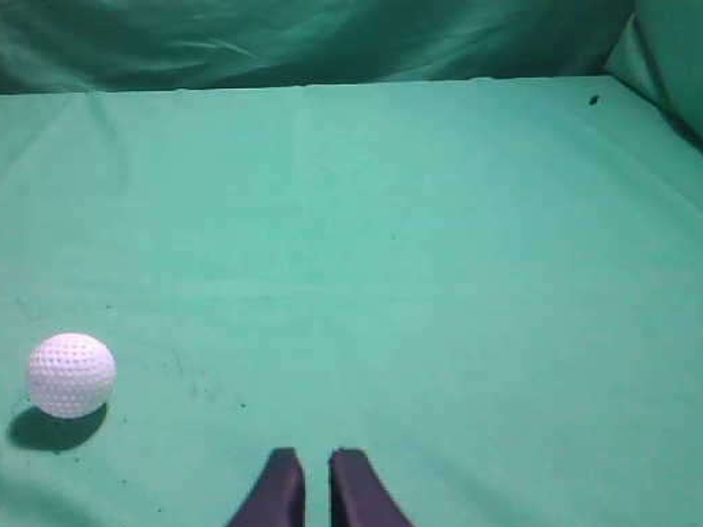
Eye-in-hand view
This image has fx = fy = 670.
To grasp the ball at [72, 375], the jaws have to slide left.
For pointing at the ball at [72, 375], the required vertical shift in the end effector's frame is down.
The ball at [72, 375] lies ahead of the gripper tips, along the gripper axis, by 0.161 metres.
